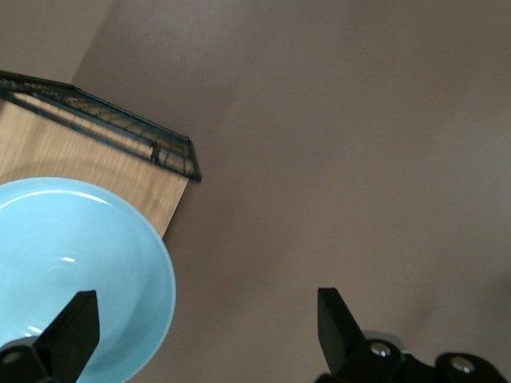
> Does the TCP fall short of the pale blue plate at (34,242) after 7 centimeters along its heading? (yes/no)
Yes
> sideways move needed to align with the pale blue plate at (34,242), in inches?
Left: 5.6 inches
